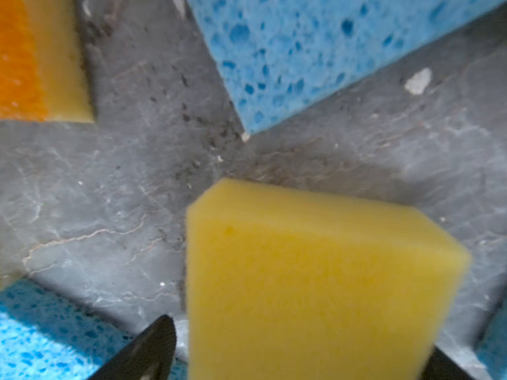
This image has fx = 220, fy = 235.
The thick yellow sponge seen at (32, 79) — how far ahead of the fingertips along the approach axis? Answer: Close to 8 mm.
Say whether the arm needs to shift left or right to align with the thick yellow sponge seen at (32, 79). Answer: I'm going with left.
Gripper needs to face the light blue sponge seen at (290, 50). What's the shift across and up/down? Answer: Roughly 3 mm right and 94 mm up.
